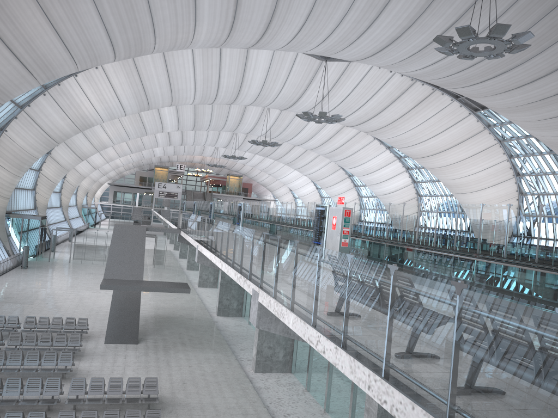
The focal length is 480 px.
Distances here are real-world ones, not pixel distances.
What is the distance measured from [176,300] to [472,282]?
24.7 metres

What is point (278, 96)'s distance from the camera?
44.4 meters

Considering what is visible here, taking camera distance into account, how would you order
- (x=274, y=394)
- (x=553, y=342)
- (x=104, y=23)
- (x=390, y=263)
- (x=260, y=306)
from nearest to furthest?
(x=553, y=342)
(x=260, y=306)
(x=390, y=263)
(x=274, y=394)
(x=104, y=23)

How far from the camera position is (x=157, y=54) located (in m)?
36.5

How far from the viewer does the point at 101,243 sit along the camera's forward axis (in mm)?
45633

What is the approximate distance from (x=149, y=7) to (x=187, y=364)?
52.4ft

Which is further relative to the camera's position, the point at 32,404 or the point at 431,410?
the point at 32,404

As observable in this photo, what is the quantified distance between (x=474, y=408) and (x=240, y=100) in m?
44.1

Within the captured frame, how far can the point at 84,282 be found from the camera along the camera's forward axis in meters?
35.5

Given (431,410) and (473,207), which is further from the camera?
(473,207)

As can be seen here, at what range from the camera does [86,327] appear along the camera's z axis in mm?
21647

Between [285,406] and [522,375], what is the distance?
48.4 ft

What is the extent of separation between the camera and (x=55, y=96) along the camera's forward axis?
119 ft

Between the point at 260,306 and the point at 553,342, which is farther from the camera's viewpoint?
the point at 260,306

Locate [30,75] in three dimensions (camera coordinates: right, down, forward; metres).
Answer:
(-12.05, -6.49, 23.46)

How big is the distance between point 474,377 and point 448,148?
4789 centimetres

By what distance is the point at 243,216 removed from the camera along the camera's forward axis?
95.6ft

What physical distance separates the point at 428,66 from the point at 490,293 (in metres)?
30.5

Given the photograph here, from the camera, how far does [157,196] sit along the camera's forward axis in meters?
28.0

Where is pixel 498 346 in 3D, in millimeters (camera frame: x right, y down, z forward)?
(1426, 892, 3134)

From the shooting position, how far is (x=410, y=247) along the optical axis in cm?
1289

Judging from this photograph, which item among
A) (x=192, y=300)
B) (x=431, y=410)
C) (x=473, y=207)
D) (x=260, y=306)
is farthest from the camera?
(x=192, y=300)

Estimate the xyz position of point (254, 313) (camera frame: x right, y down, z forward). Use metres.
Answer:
(-0.47, 2.02, 9.37)
